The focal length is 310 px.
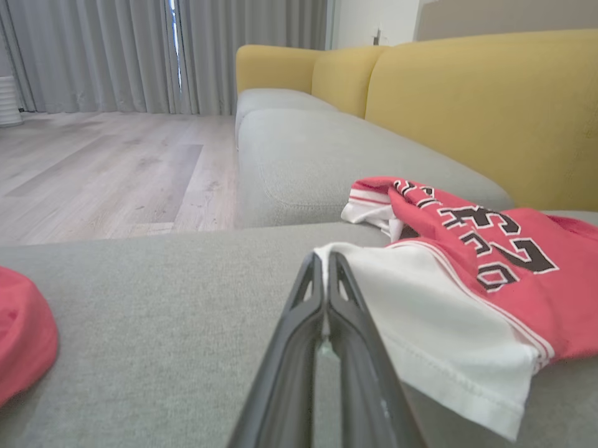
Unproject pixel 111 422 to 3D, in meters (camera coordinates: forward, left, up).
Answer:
(0.148, 0.092, -0.098)

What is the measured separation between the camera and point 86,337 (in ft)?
0.647

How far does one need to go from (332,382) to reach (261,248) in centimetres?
16.7

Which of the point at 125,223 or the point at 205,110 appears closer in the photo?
the point at 125,223

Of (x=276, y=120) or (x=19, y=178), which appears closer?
(x=276, y=120)

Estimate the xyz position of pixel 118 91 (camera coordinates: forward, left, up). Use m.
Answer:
(3.132, 1.765, 1.297)

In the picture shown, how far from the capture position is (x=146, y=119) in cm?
290.6

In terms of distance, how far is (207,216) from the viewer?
118.8cm

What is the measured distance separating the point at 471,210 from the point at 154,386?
1.039ft

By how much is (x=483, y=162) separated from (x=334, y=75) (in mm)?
1428

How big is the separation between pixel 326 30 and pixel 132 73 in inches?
77.51

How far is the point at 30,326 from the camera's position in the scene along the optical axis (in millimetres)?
176

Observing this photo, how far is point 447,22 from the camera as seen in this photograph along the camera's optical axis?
4.430 ft

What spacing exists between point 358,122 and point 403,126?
0.177 meters

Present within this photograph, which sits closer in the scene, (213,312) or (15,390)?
(15,390)

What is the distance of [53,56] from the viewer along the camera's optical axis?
2909mm

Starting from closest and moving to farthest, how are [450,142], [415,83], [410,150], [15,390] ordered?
[15,390] → [410,150] → [450,142] → [415,83]

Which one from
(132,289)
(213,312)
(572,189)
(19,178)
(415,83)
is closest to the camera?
(213,312)

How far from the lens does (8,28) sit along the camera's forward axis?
273.9 centimetres

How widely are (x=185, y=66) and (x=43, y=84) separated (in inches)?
51.43

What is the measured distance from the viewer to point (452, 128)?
88.0cm

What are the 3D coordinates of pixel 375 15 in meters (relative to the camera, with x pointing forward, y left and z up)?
(2.040, -0.519, 1.409)

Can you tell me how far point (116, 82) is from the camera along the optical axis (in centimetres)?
309.4
